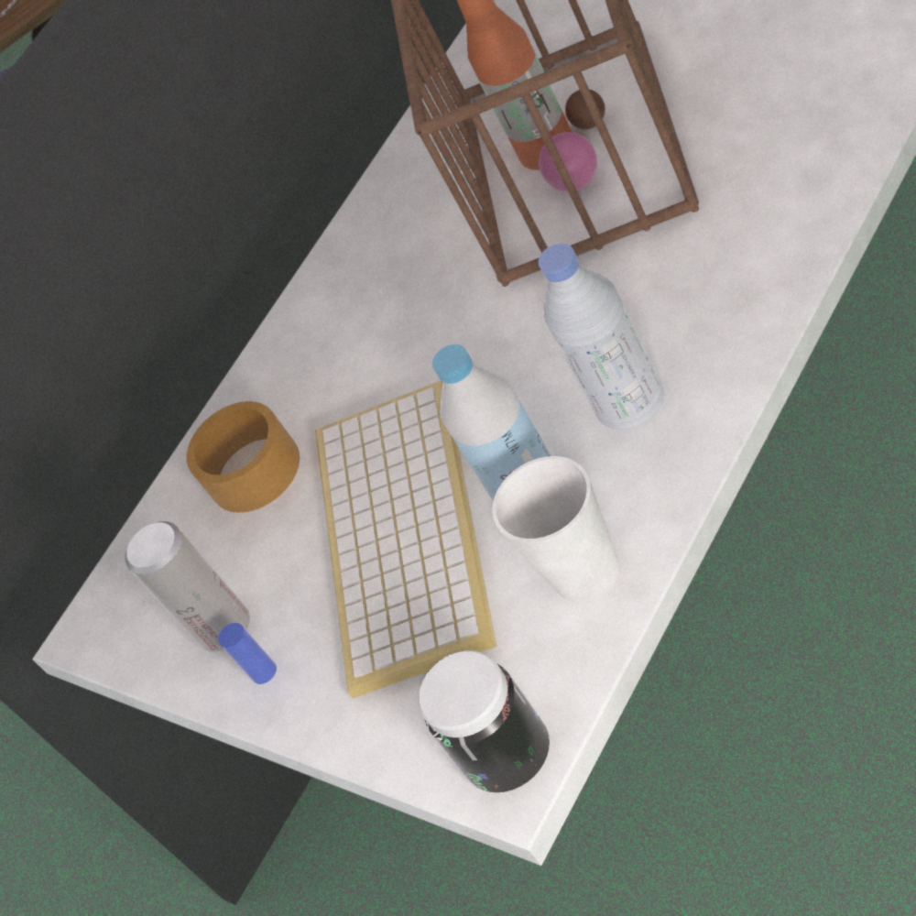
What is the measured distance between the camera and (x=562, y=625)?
1.52 metres

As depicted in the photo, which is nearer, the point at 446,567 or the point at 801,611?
the point at 446,567

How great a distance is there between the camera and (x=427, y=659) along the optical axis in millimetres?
1540

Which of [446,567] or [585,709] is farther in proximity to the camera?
[446,567]

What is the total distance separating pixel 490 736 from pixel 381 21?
105.8cm

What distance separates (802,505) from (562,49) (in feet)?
2.21

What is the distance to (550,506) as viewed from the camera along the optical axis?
1528 mm

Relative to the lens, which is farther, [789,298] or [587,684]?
[789,298]

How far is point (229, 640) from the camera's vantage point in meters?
1.57

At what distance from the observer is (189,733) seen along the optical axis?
214.1 cm

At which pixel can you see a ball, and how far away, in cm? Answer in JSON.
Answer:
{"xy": [573, 158], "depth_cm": 179.0}

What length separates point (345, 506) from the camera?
5.491 feet

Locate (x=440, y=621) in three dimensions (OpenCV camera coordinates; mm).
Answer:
(-15, 135, 1554)

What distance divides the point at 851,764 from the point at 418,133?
88.4 cm

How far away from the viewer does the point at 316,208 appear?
7.018ft

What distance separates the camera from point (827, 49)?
1814 mm

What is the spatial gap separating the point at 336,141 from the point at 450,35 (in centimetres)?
23.5

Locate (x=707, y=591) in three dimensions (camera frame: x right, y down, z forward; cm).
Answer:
(30.2, 16.1, 227.9)
